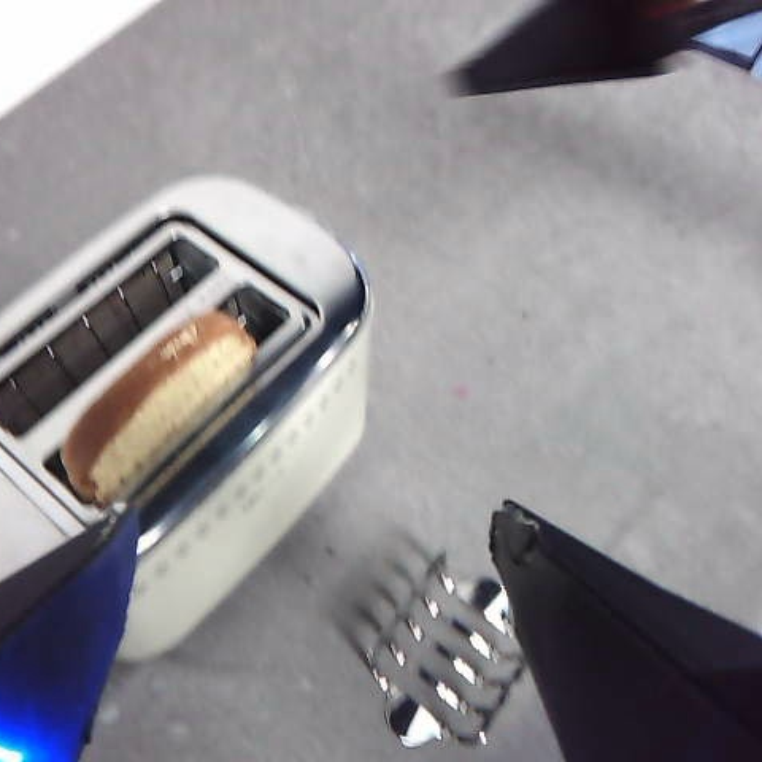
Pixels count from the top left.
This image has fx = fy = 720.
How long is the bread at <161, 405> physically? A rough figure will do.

11 cm

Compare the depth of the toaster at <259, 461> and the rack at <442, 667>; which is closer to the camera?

The toaster

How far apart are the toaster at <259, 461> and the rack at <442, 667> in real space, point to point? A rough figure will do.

20 cm

